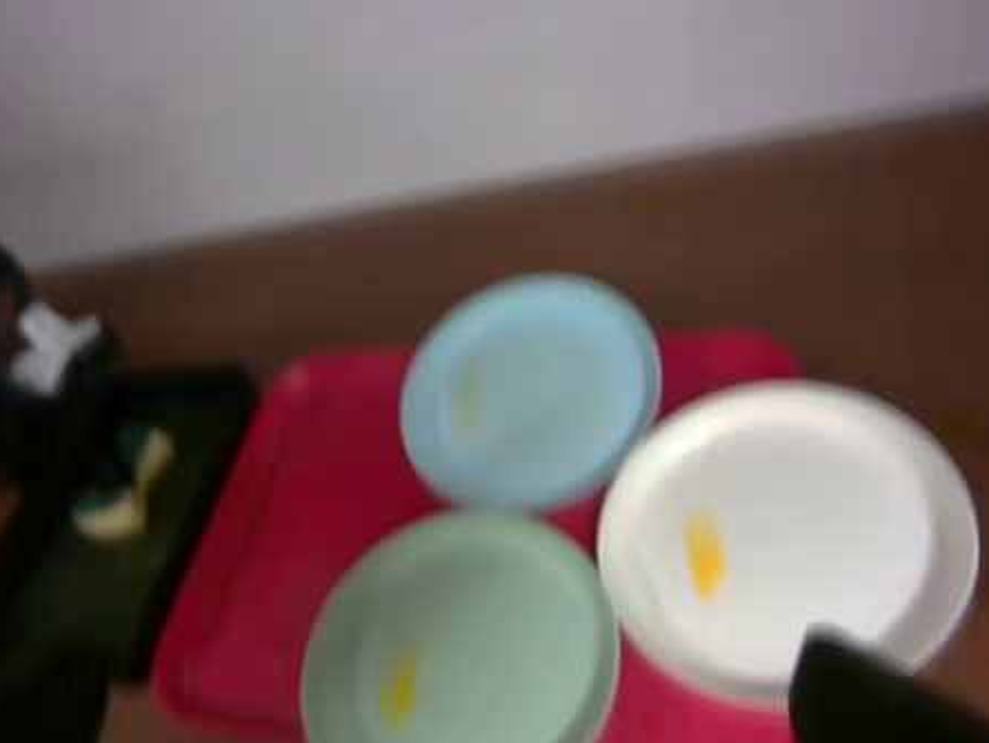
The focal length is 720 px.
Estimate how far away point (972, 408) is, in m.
0.42
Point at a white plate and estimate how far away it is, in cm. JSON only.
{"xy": [803, 477], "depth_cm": 40.7}
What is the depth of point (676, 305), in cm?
54.0
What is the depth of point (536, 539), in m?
0.45
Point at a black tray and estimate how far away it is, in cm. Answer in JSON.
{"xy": [63, 588], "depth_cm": 57.0}
